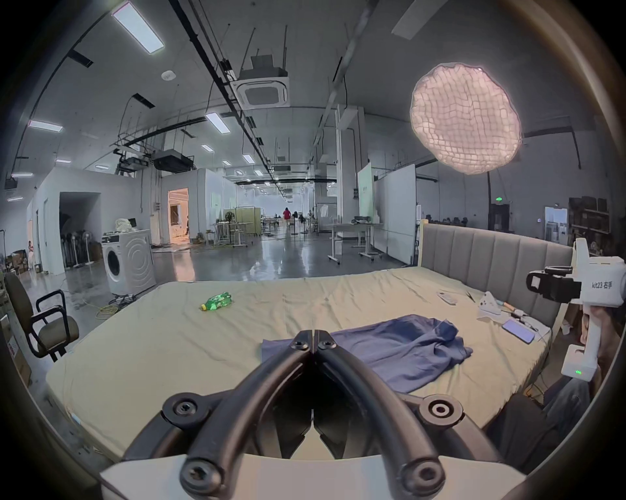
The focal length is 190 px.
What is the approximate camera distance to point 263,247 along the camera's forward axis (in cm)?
534.4

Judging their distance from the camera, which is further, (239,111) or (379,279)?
(239,111)

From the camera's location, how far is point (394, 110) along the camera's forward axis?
5.31 meters

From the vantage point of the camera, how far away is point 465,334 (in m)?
0.49

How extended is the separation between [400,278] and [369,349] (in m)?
0.76

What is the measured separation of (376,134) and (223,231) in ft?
24.02

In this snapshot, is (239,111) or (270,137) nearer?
(239,111)

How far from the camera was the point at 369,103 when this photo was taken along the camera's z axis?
5.14 meters

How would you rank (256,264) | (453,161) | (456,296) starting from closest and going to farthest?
(456,296) → (453,161) → (256,264)

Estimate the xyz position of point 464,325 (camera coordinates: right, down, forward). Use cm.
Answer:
(60.2, 30.0, 54.3)

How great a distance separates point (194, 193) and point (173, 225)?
64.12 inches

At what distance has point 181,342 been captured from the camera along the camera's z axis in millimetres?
495

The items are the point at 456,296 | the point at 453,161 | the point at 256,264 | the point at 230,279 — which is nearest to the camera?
the point at 456,296

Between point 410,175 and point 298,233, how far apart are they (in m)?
5.22

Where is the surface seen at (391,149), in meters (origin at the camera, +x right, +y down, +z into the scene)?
(3.417, -4.483, 6.947)

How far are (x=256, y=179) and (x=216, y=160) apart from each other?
6.552 feet

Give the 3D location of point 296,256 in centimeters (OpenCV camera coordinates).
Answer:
(-38.9, 12.5, 417.6)

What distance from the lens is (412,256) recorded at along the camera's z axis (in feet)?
9.54

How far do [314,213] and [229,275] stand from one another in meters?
5.22

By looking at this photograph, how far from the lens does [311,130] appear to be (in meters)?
6.91

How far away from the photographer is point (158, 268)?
3214 mm

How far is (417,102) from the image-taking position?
3.029 ft

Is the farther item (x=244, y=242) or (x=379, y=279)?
(x=244, y=242)
